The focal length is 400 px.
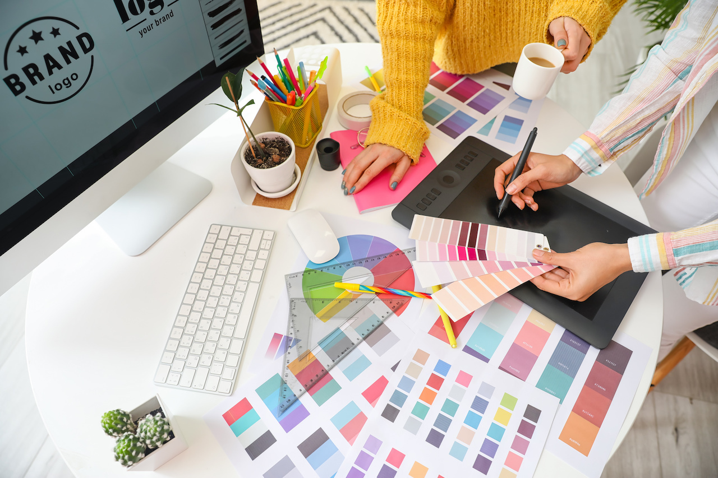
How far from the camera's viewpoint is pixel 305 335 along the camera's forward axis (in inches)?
27.7

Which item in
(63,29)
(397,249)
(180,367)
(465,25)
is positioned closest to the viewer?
(63,29)

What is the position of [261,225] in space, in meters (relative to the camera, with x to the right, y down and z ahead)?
(-0.21, -0.03, 0.85)

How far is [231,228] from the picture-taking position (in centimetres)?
84

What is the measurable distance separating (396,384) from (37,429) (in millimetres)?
1302

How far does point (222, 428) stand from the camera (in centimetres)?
63

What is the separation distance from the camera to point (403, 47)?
95cm

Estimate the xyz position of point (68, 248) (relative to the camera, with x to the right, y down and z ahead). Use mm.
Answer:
(-604, 20, 833)

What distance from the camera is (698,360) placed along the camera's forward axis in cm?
138

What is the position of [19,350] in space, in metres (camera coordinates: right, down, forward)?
(-1.19, 0.39, 1.41)

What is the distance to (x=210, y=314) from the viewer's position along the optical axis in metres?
0.73

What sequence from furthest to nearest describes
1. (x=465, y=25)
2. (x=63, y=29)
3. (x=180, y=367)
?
(x=465, y=25) > (x=180, y=367) > (x=63, y=29)

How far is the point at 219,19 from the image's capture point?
0.76 metres

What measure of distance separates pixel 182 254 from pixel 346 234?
1.11 ft

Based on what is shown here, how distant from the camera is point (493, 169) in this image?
2.90ft

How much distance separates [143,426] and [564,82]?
2.39 meters

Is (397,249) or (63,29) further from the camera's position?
(397,249)

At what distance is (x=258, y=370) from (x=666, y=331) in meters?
1.04

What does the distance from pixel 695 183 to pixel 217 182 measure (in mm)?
1077

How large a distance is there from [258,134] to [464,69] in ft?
1.97

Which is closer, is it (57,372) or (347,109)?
(57,372)

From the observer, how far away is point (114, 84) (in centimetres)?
63
